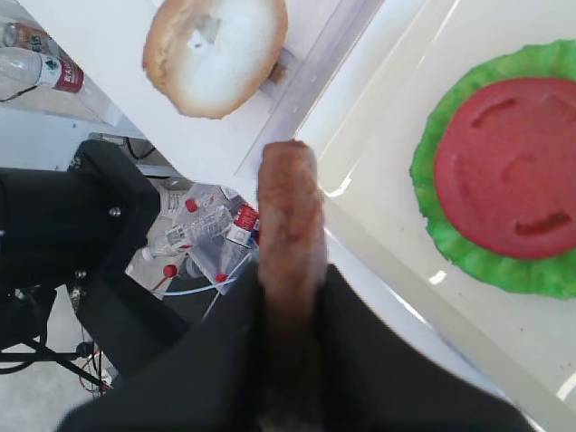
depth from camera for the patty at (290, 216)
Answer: 0.102 meters.
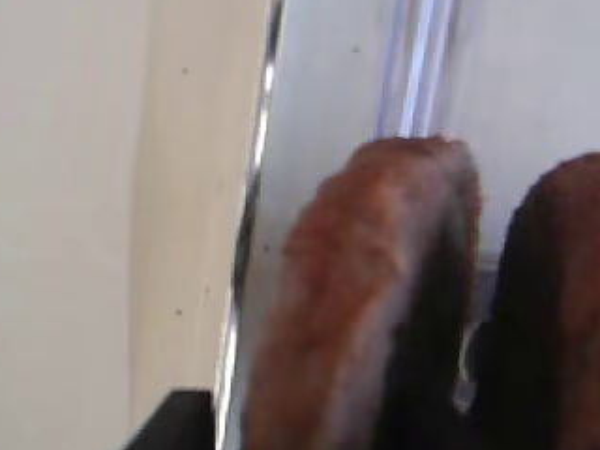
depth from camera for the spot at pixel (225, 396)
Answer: 0.189 meters.
